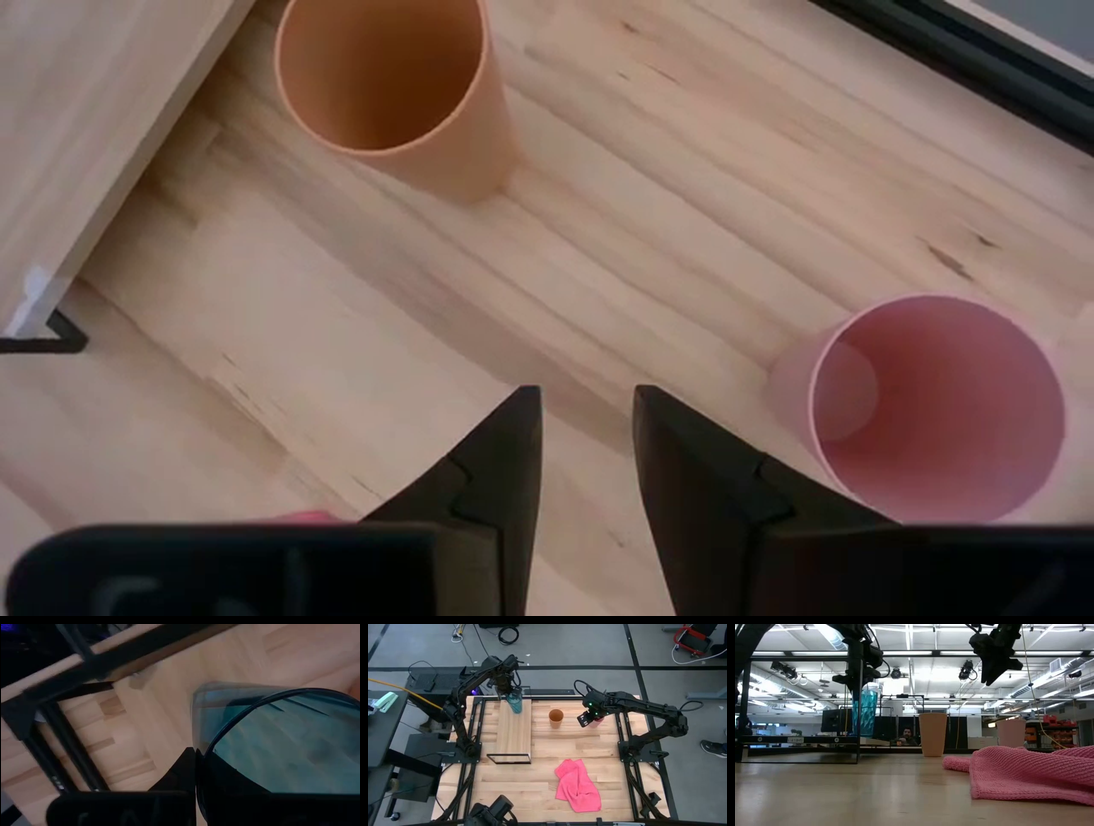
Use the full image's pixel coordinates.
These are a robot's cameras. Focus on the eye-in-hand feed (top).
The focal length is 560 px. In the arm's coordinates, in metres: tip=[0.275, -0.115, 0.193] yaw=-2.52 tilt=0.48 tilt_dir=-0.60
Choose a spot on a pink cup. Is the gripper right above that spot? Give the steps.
Pink cup: at (932, 411)
Spot straight below the gripper: (627, 379)
Offset right in the image ≈ 0.136 m
Offset up in the image ≈ -0.011 m
Image right, in the arm's axes = (cos(yaw), sin(yaw)) = (cos(-2.52), sin(-2.52)) = (-0.813, -0.582)
Image up, in the arm's axes = (-sin(yaw), cos(yaw)) = (0.582, -0.813)
Move = offset right × image right + offset up × image up = 0.136 × (-0.813, -0.582) + (-0.011) × (0.582, -0.813) = (-0.117, -0.070) m
Target = tip + move = (0.275, -0.115) + (-0.117, -0.070) = (0.158, -0.185) m
Distance to move = √((-0.117)² + (-0.070)²) = 0.136 m
Lined up (within 0.02 m)? 0.136 ≥ 0.02, so no
